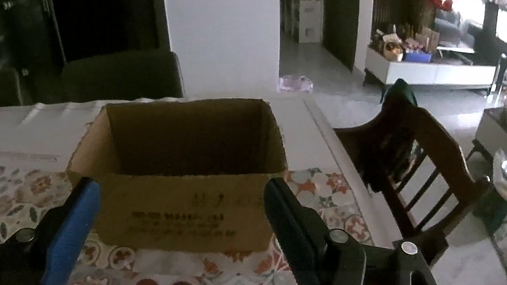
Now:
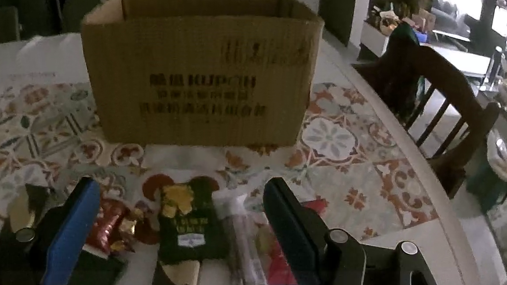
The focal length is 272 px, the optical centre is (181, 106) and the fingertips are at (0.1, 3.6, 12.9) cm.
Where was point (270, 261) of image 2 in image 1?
out of view
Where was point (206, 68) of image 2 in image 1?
[179, 209]
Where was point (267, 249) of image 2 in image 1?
out of view
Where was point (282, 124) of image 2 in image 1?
[252, 239]
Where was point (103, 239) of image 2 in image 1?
out of view
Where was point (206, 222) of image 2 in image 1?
out of view
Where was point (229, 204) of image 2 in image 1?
out of view
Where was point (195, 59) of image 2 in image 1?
[168, 204]
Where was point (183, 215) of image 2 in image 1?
out of view
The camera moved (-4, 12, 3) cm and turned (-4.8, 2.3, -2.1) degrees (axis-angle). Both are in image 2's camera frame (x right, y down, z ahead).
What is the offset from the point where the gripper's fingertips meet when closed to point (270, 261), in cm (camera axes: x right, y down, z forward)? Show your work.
In image 1: out of view, so can't triangulate
Depth ≈ 17.6 cm
Right of the camera ≈ 6.8 cm
Down from the camera ≈ 12.0 cm
From the fingertips = (right, down, depth) - fingertips = (6.8, 12.0, 17.6) - (0.1, 3.6, 12.9) = (6.7, 8.4, 4.7) cm
If I closed now, would that point be between the fingertips? no
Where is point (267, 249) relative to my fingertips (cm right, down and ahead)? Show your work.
In image 1: out of view, so can't triangulate
Depth ≈ 18.6 cm
Right of the camera ≈ 6.8 cm
Down from the camera ≈ 11.3 cm
From the fingertips = (right, down, depth) - fingertips = (6.8, 11.3, 18.6) - (0.1, 3.6, 12.9) = (6.7, 7.7, 5.7) cm
If I closed now, would that point be between the fingertips? no
